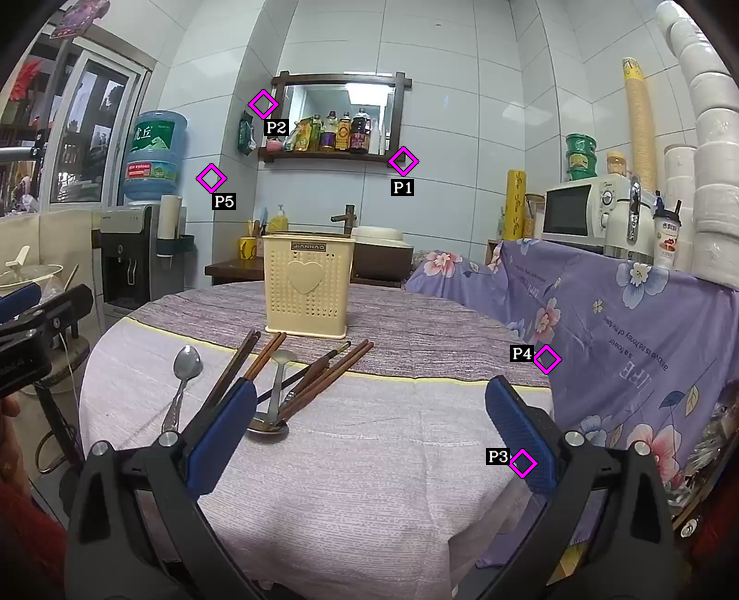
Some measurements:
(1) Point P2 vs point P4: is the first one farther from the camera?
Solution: yes
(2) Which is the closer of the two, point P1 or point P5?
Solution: Point P5 is in front.
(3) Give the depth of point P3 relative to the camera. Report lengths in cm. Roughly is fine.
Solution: It's about 7 centimeters away.
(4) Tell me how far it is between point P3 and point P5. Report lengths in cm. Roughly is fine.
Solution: It comes to 131 centimeters.
